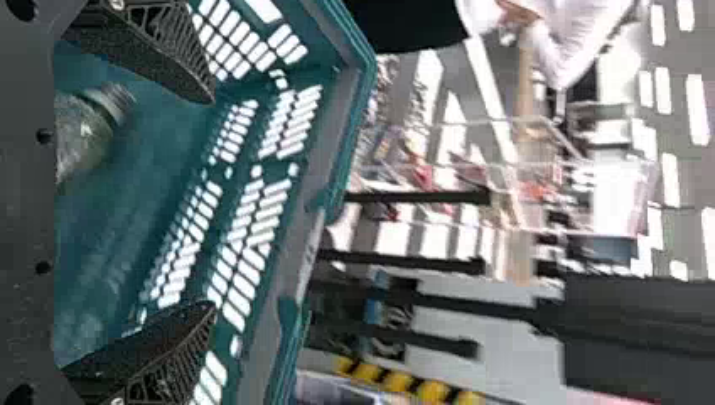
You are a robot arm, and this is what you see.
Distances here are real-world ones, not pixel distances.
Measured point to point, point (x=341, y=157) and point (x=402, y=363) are 1866 mm apart.
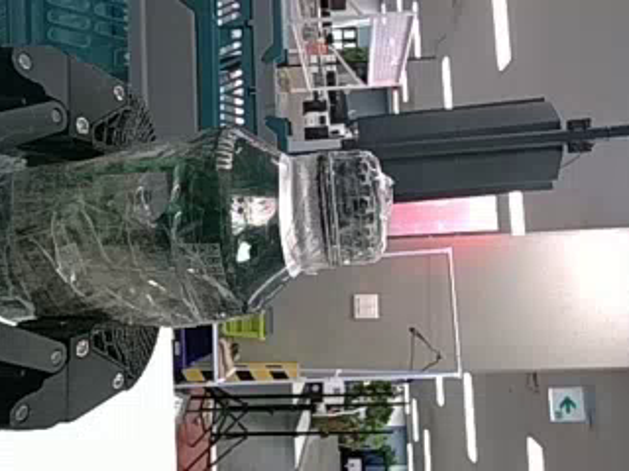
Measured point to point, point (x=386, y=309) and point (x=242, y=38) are 1816 mm apart.
